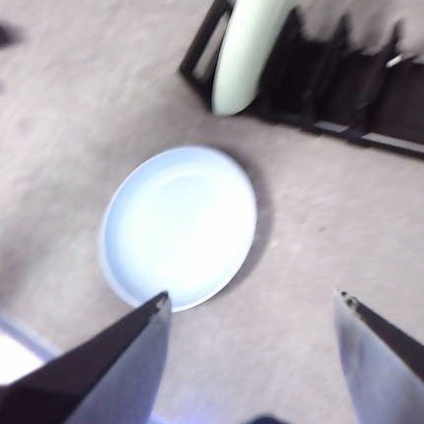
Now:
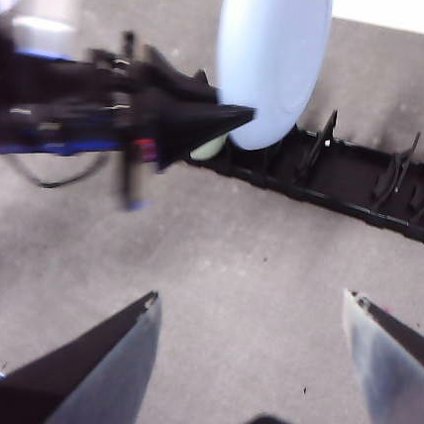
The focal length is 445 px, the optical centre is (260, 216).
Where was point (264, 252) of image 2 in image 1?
[320, 219]
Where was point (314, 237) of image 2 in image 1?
[382, 195]
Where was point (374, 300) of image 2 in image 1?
out of view
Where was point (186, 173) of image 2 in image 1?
[224, 126]
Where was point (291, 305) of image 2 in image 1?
[356, 286]
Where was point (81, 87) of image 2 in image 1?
moved
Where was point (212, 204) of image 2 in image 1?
[258, 162]
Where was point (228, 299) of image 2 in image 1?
[282, 281]
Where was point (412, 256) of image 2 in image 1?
out of view
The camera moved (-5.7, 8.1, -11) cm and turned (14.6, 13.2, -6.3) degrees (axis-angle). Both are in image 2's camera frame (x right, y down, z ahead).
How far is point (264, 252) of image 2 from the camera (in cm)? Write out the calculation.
Same point in image 1: (320, 219)
Lens distortion: small
Without the rotation = (320, 219) rotated by (-14.6, -13.2, 6.3) degrees = (210, 336)
Parallax in y = 336 − 252 = 84 px
Pixels from centre = 336 − 216 = 120 px
Depth = (focal length × move down − pixels from centre × move ahead) ÷ parallax = (445 × 8.1 − 120 × (-11)) ÷ 84 = (3604.5 − (-1320)) ÷ 84 = 4924.5 ÷ 84 = 58.6 cm
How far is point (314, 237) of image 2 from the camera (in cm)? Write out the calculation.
Same point in image 1: (382, 195)
Lens distortion: small
Without the rotation = (382, 195) rotated by (-14.6, -13.2, 6.3) degrees = (273, 317)
Parallax in y = 317 − 237 = 80 px
Pixels from centre = 317 − 216 = 101 px
Depth = (focal length × move down − pixels from centre × move ahead) ÷ parallax = (445 × 8.1 − 101 × (-11)) ÷ 80 = (3604.5 − (-1111)) ÷ 80 = 4715.5 ÷ 80 = 58.9 cm
